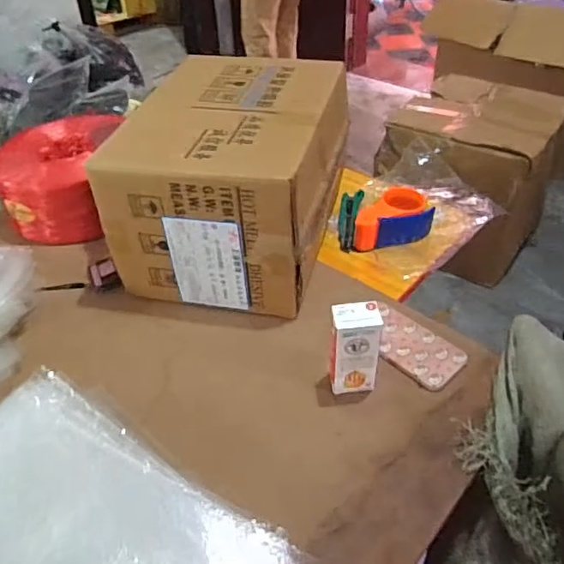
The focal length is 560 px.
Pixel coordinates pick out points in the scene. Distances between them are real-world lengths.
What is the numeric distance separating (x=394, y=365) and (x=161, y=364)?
31.9 centimetres

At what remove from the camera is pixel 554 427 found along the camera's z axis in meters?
0.61

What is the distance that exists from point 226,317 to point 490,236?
105.0 centimetres

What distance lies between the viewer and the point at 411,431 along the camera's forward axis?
0.68m

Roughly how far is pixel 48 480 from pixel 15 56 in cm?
231.8

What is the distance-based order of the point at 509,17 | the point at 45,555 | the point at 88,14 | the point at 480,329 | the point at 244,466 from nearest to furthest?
the point at 45,555, the point at 244,466, the point at 480,329, the point at 509,17, the point at 88,14

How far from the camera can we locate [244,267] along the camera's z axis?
0.77 m

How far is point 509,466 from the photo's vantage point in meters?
0.64

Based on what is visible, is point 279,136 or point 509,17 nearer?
point 279,136

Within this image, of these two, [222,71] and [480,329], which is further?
[480,329]

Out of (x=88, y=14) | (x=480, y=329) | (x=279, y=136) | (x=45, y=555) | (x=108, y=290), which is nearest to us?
(x=45, y=555)

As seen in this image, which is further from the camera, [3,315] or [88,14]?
[88,14]

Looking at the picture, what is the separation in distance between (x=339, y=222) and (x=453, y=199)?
24.3 cm

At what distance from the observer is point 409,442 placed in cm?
66.7

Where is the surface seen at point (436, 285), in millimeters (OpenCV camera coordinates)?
(463, 12, 1666)

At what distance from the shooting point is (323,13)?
2.62 metres

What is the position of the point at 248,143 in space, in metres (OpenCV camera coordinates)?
(-0.045, -0.182, 0.732)

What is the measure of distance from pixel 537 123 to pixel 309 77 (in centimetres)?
108.8

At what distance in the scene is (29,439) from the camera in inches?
24.18

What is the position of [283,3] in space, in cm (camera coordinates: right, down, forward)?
(0.5, -111.4, 222.4)

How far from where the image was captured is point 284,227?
0.71 metres

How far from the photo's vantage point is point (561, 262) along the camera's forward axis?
179.3 cm

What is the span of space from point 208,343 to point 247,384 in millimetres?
96
